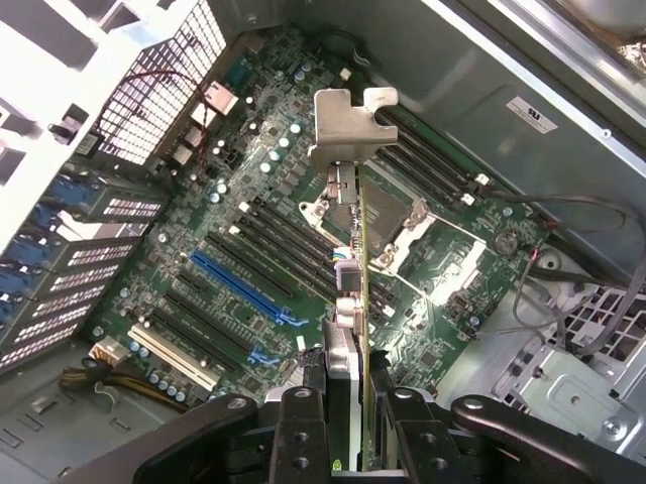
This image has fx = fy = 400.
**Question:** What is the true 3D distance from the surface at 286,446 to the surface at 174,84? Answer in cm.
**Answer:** 25.3 cm

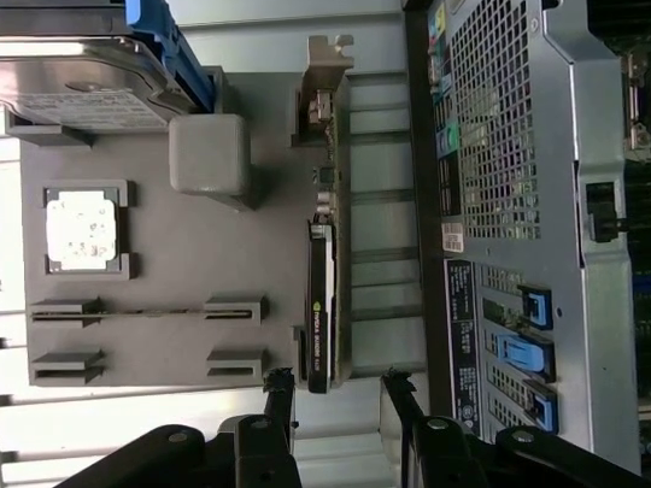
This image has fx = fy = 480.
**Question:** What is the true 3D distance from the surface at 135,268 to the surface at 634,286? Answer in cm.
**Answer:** 32.8 cm

